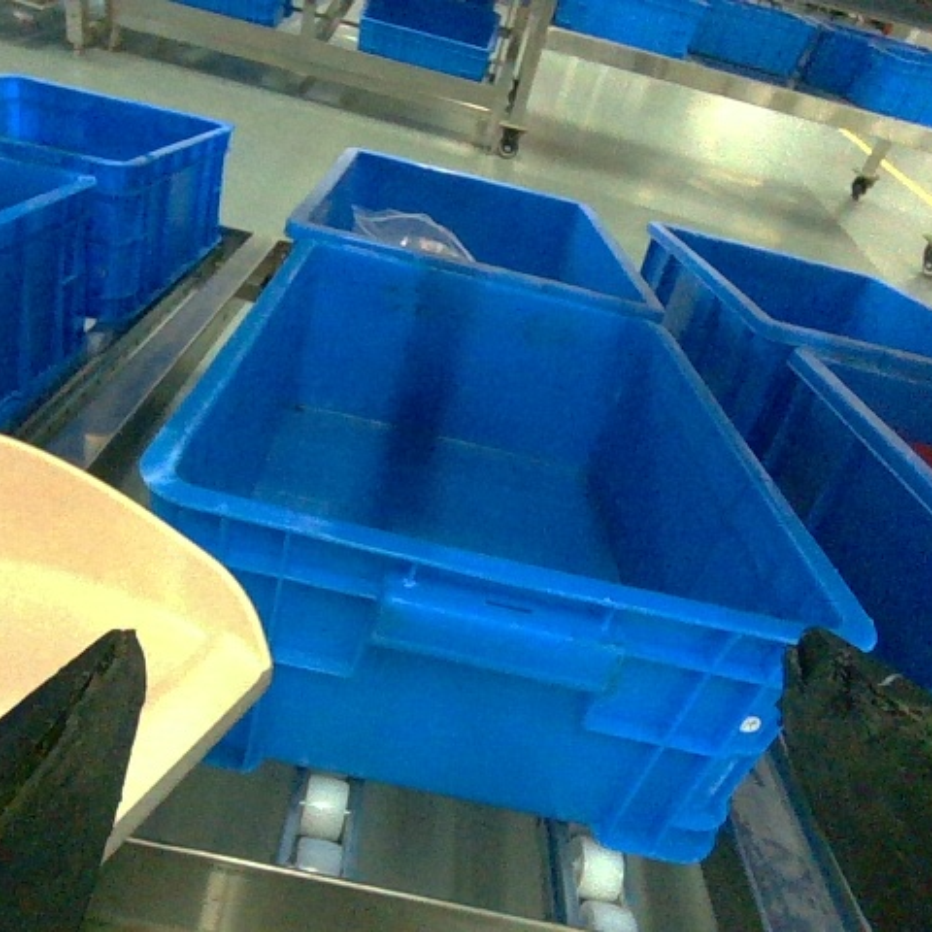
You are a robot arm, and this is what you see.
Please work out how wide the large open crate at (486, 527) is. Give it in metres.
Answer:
0.31 metres wide.
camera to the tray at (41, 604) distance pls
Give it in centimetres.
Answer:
It's roughly 28 centimetres from the lens.
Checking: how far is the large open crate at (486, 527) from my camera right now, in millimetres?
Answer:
The large open crate at (486, 527) sits about 646 millimetres away.
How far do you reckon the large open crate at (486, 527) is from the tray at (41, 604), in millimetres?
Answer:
Estimated: 422 millimetres.
